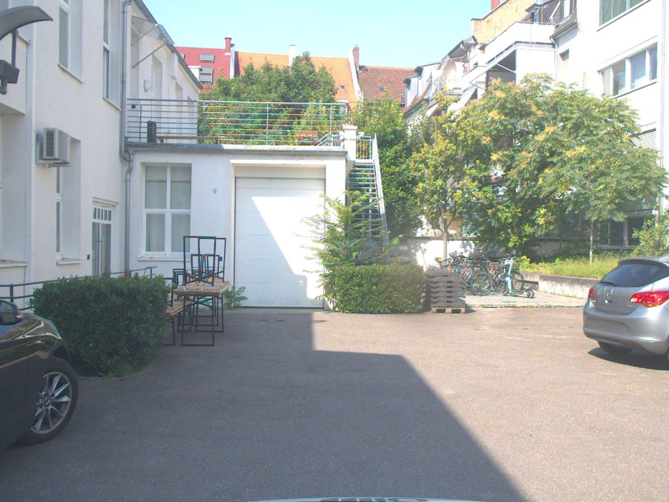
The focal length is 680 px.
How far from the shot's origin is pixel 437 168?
23.7 metres

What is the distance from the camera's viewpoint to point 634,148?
2501 centimetres

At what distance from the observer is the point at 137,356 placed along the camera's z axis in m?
8.03

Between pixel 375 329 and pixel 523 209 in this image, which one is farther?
pixel 523 209

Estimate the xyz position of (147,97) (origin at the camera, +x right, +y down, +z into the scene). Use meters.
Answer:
(-5.62, -4.38, 20.27)

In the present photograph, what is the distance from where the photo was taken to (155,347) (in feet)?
27.1

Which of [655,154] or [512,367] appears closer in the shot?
[512,367]

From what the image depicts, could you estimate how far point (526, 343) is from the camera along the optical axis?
11.2 m

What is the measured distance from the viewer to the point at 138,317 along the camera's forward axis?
7628 mm

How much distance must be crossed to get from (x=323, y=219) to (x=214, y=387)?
32.2ft

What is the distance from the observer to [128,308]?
24.9 ft

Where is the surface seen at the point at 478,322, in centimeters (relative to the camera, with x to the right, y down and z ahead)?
(310, 146, 1452)

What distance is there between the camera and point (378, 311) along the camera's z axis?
51.7 feet

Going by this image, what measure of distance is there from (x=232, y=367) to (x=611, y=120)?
20.2m

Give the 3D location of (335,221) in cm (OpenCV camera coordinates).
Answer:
(2, -73, 1766)

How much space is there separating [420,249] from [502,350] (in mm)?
19045

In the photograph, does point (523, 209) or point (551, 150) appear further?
point (523, 209)

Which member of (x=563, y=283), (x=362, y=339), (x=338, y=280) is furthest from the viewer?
(x=563, y=283)

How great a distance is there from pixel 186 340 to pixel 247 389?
140 inches

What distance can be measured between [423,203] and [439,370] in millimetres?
20922

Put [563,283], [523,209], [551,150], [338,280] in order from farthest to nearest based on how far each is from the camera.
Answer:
1. [523,209]
2. [551,150]
3. [563,283]
4. [338,280]

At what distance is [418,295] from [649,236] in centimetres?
992

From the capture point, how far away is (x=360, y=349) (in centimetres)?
1005
